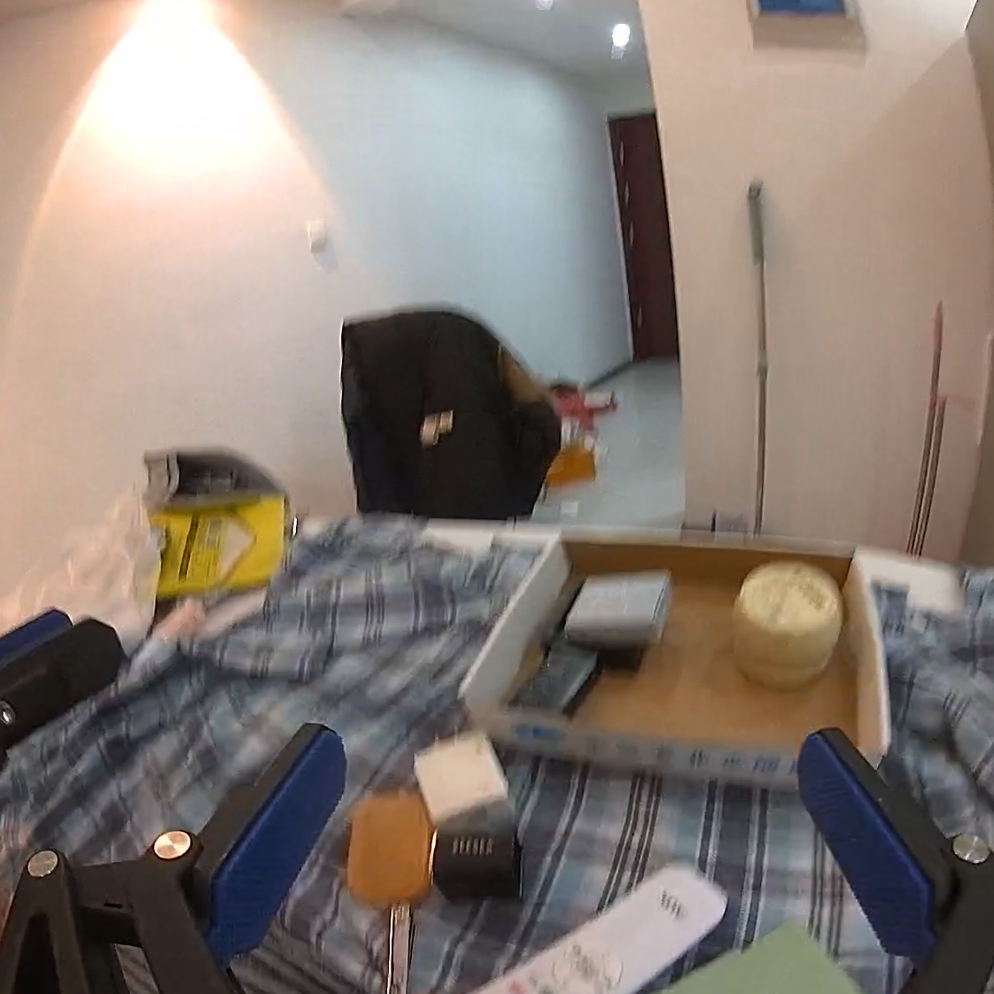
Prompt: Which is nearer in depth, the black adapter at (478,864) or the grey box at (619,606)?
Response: The black adapter

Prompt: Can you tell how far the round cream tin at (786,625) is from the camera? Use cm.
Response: About 31.0cm

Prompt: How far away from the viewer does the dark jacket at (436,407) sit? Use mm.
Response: About 1465mm

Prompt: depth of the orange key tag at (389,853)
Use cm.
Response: About 24.7cm

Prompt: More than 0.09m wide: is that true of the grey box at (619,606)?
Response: No

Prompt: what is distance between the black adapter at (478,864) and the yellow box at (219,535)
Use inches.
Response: About 21.9in

